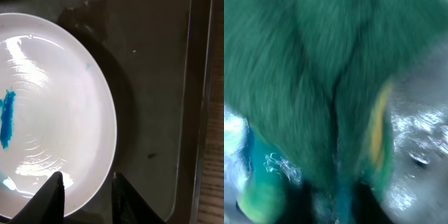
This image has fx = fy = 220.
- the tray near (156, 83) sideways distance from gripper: right: 5.3 cm
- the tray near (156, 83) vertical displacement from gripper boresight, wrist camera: up: 1.4 cm
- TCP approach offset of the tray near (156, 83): 8.9 cm
